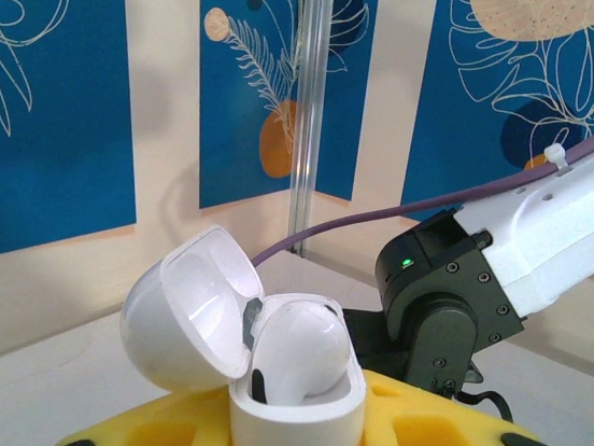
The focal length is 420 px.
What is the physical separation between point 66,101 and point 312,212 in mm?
562

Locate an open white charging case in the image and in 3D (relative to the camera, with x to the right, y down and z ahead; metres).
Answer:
(295, 442), at (0.000, 0.031, 0.059)

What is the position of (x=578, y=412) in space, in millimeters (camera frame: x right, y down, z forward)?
(357, 240, 532)

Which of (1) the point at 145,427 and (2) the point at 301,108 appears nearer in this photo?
(1) the point at 145,427

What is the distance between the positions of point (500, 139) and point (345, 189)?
0.319 metres

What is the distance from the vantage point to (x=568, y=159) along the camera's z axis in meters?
0.231

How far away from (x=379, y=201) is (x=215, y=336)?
81.2cm

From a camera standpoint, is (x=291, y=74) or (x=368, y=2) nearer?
(x=368, y=2)

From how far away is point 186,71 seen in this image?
2.212 feet

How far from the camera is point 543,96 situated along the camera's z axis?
64.1 cm

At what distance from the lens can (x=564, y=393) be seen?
56.4cm

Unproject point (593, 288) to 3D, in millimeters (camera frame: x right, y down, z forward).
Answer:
(452, 99, 644)

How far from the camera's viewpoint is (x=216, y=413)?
7.2 cm

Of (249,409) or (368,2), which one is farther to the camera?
(368,2)

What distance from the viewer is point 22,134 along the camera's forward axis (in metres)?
0.519

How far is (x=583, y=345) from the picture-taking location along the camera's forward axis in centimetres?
66.5

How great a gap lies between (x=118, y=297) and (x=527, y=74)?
0.734m

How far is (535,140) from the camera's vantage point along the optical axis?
659mm
